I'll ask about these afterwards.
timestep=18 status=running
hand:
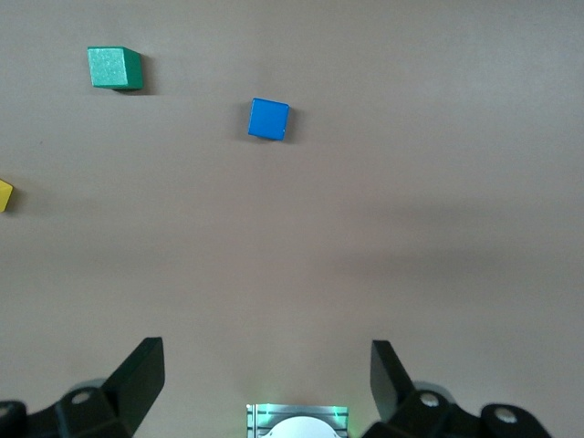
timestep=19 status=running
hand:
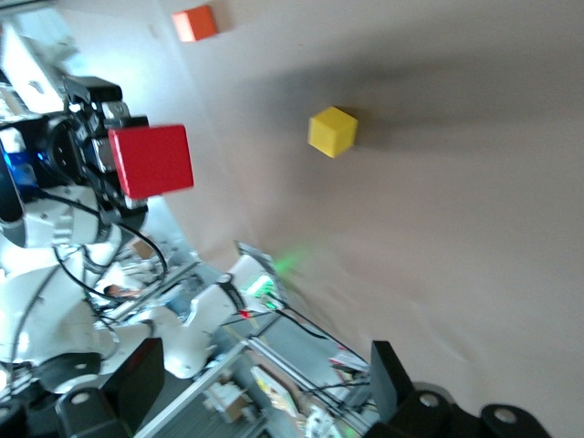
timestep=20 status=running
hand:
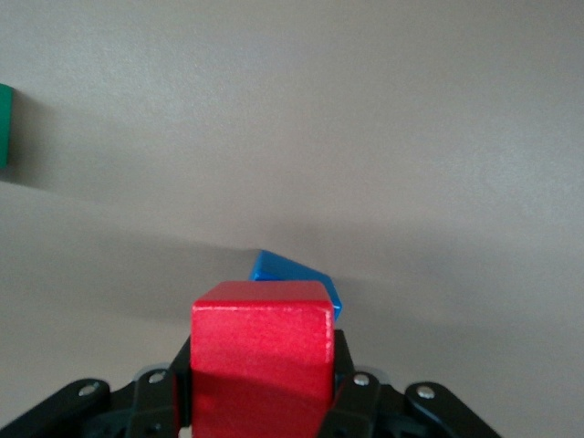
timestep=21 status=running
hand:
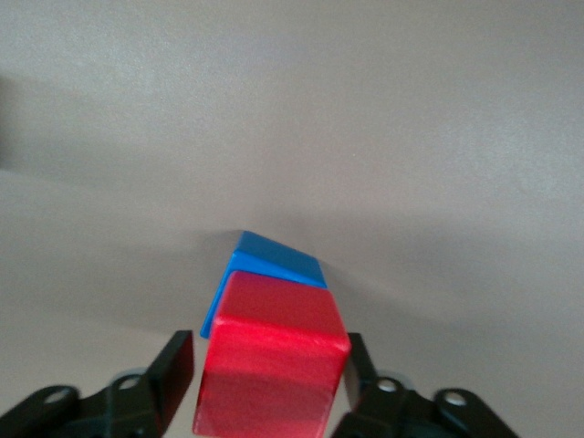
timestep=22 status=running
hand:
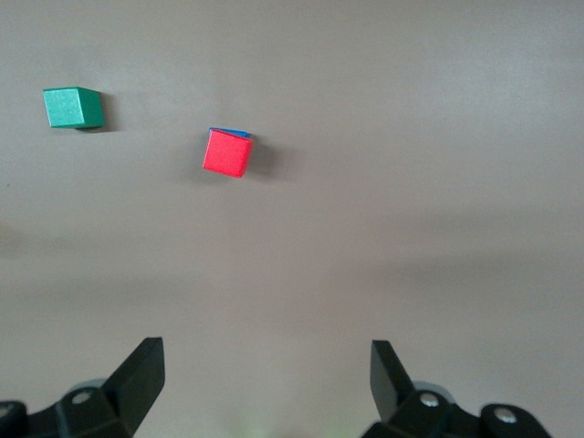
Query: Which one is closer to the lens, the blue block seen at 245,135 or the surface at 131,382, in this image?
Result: The surface at 131,382 is closer.
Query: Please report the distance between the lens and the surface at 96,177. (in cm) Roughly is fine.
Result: Roughly 54 cm.
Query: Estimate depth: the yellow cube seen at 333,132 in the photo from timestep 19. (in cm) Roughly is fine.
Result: Approximately 51 cm.
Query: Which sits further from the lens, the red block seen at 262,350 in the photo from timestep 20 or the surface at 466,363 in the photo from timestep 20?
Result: The surface at 466,363 in the photo from timestep 20 is further.
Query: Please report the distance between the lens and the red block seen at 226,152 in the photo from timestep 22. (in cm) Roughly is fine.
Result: The camera is 46 cm from the red block seen at 226,152 in the photo from timestep 22.
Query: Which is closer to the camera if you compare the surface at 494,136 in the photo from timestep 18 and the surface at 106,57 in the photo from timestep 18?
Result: The surface at 106,57 in the photo from timestep 18, I think.
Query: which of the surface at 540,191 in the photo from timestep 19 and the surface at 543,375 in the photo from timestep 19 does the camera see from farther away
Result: I'd go with the surface at 543,375 in the photo from timestep 19.
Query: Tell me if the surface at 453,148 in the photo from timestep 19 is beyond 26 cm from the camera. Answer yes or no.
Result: yes
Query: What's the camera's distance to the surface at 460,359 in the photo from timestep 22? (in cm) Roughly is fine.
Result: The camera is 60 cm from the surface at 460,359 in the photo from timestep 22.
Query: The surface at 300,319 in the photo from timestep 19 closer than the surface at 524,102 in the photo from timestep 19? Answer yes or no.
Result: no
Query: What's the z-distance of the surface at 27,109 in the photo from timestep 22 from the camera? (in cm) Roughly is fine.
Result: Roughly 52 cm.
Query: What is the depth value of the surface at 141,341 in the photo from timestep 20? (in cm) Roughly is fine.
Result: Roughly 24 cm.
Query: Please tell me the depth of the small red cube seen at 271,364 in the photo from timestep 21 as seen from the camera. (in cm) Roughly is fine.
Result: Approximately 13 cm.
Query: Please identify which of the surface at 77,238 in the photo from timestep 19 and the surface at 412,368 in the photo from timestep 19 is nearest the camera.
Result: The surface at 77,238 in the photo from timestep 19 is in front.
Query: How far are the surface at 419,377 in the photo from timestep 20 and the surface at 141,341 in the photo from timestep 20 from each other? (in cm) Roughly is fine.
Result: That's roughly 20 cm.
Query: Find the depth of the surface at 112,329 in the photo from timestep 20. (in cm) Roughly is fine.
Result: It's 24 cm away.
